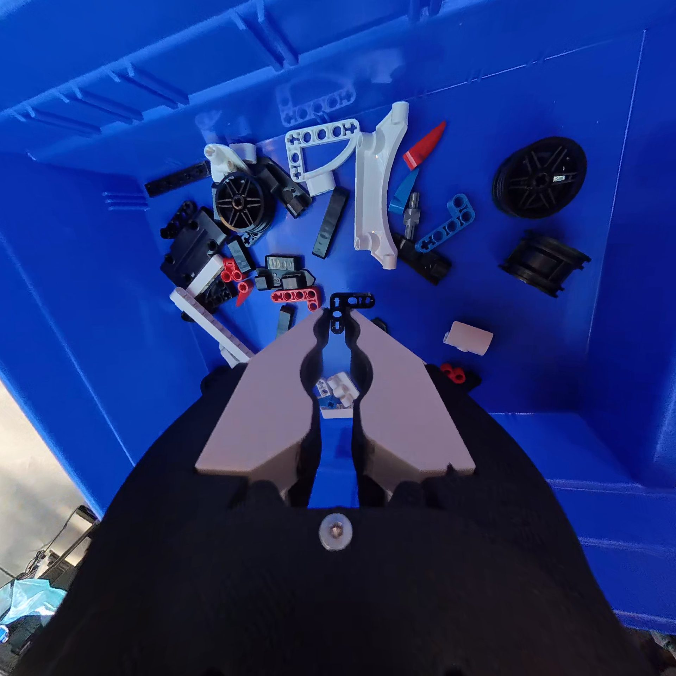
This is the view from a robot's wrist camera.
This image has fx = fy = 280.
From where the picture was taken, the red L-beam at [296, 295] is about 18.2 cm away.
The blue L-beam at [448, 224] sits 14.9 cm from the camera.
The blue bin at [549, 91] is at a depth of 12.3 cm.
The distance from the spot at pixel [541, 32] to the red L-beam at [296, 295] is 15.2 cm.
Of the two, the spot at pixel [541, 32] and the spot at pixel [16, 443], the one nearest the camera is the spot at pixel [541, 32].
Of the two, the white curved panel at [377, 190] and the spot at pixel [300, 49], the one nearest the camera is the spot at pixel [300, 49].
Of the two, the spot at pixel [402, 548] and the spot at pixel [344, 318], the farther is the spot at pixel [344, 318].
